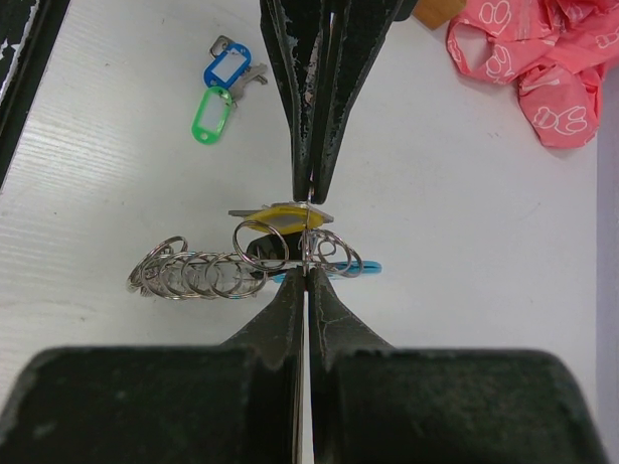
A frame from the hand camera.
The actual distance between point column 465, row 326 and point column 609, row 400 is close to 11.8 in.
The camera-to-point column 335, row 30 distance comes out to 4.3 in.
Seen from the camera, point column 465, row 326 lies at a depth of 16.8 in.
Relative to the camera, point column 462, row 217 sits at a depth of 17.4 in.
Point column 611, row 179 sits 23.7 in from the camera.
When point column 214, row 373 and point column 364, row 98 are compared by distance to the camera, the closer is point column 214, row 373.
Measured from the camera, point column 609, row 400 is 21.2 in away.
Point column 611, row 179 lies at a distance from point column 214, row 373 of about 29.5 in.
